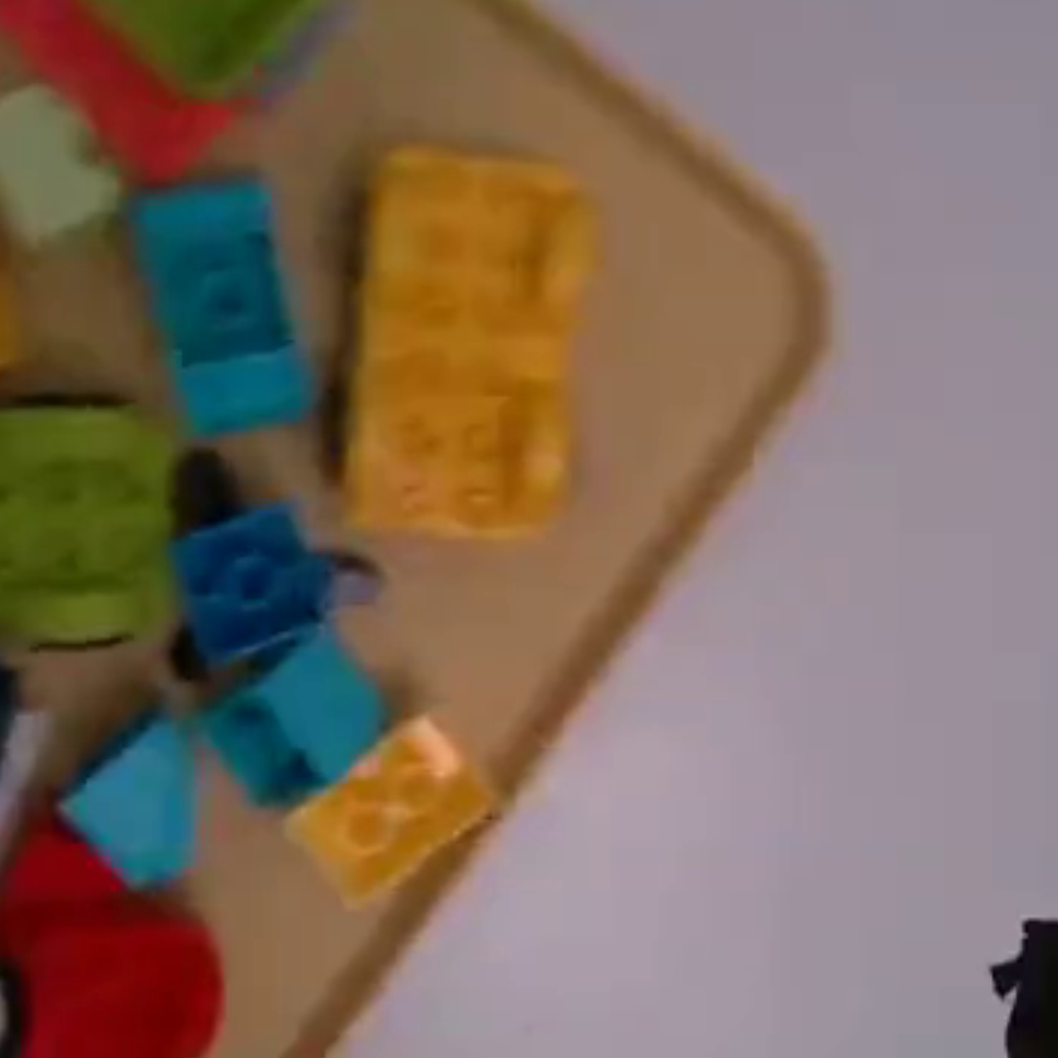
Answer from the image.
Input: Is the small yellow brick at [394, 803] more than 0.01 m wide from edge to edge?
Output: Yes
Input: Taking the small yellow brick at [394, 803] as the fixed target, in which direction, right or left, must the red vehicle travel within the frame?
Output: Right
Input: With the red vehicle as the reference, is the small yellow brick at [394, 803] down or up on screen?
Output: Up
